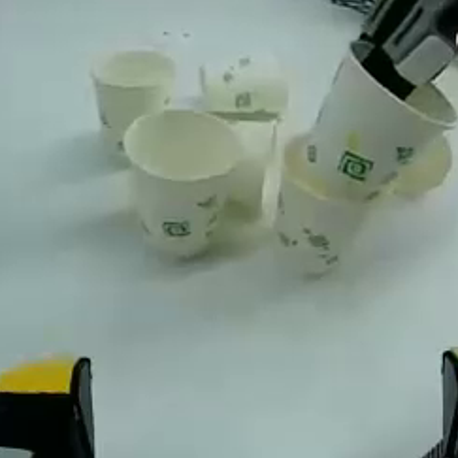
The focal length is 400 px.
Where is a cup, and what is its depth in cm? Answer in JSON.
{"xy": [185, 151], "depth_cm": 25.7}
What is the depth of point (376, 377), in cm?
22.4
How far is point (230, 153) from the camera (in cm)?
25.3
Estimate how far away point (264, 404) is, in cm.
20.0
